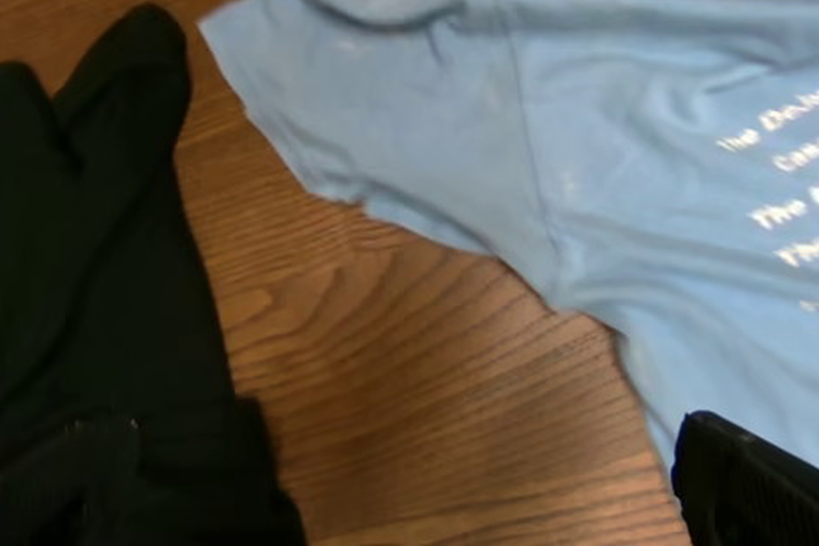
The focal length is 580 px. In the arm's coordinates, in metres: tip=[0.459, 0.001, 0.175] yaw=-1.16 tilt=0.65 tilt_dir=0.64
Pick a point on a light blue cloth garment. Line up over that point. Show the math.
Light blue cloth garment: at (638, 98)
Where the gripper would land: (467, 366)
Offset right in the image ≈ 0.083 m
Offset up in the image ≈ 0.126 m
Image right, in the arm's axes = (cos(yaw), sin(yaw)) = (cos(-1.16), sin(-1.16)) = (0.399, -0.917)
Image up, in the arm's axes = (-sin(yaw), cos(yaw)) = (0.917, 0.399)
Move = offset right × image right + offset up × image up = 0.083 × (0.399, -0.917) + 0.126 × (0.917, 0.399) = (0.149, -0.026) m
Goal = tip + move = (0.459, 0.001) + (0.149, -0.026) = (0.608, -0.025) m
Distance to move = √(0.149² + (-0.026)²) = 0.151 m
Lined up to begin with (within 0.02 m)? 0.151 ≥ 0.02, so no
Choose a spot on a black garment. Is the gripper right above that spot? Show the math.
Black garment: at (45, 260)
Where the gripper would land: (467, 366)
Offset right in the image ≈ -0.218 m
Offset up in the image ≈ 0.050 m
Image right, in the arm's axes = (cos(yaw), sin(yaw)) = (cos(-1.16), sin(-1.16)) = (0.399, -0.917)
Image up, in the arm's axes = (-sin(yaw), cos(yaw)) = (0.917, 0.399)
Move = offset right × image right + offset up × image up = -0.218 × (0.399, -0.917) + 0.050 × (0.917, 0.399) = (-0.041, 0.220) m
Goal = tip + move = (0.459, 0.001) + (-0.041, 0.220) = (0.418, 0.221) m
Distance to move = √((-0.041)² + 0.220²) = 0.224 m
Lined up (within 0.02 m)? 0.224 ≥ 0.02, so no
